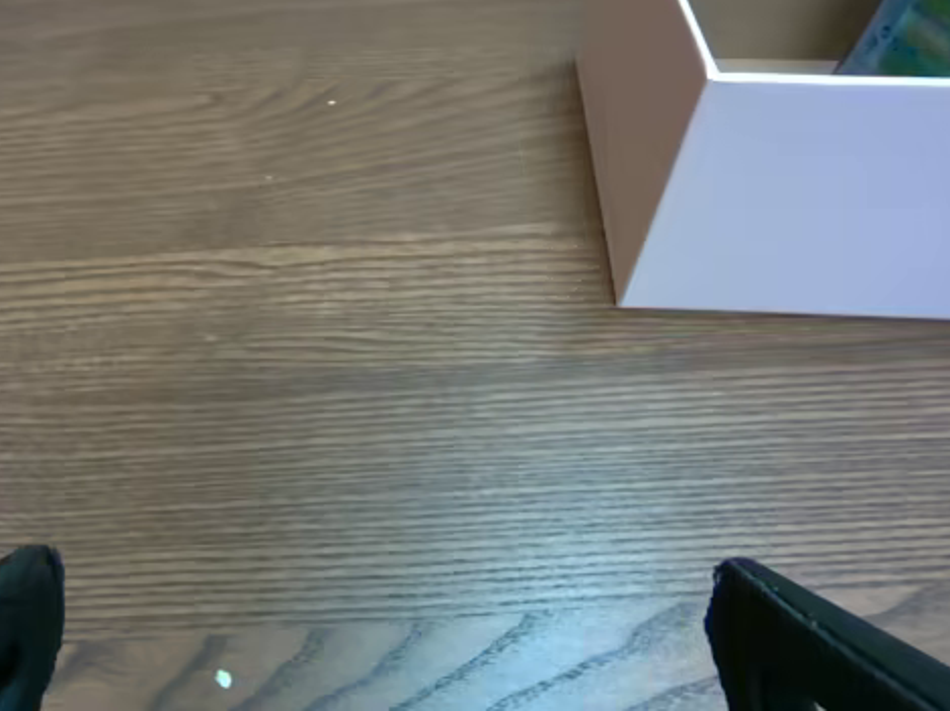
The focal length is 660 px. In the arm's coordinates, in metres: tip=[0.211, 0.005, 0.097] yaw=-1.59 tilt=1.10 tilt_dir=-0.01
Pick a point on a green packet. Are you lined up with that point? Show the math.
Green packet: at (936, 25)
Where the gripper would land if lowered vertically: (395, 703)
Offset right in the image ≈ 0.221 m
Offset up in the image ≈ 0.236 m
Image right, in the arm's axes = (cos(yaw), sin(yaw)) = (cos(-1.59), sin(-1.59)) = (-0.019, -1.000)
Image up, in the arm's axes = (-sin(yaw), cos(yaw)) = (1.000, -0.019)
Move = offset right × image right + offset up × image up = 0.221 × (-0.019, -1.000) + 0.236 × (1.000, -0.019) = (0.232, -0.225) m
New position = tip + move = (0.211, 0.005) + (0.232, -0.225) = (0.443, -0.220) m
Distance to move = √(0.232² + (-0.225)²) = 0.323 m
Lined up (within 0.02 m)? 0.323 ≥ 0.02, so no
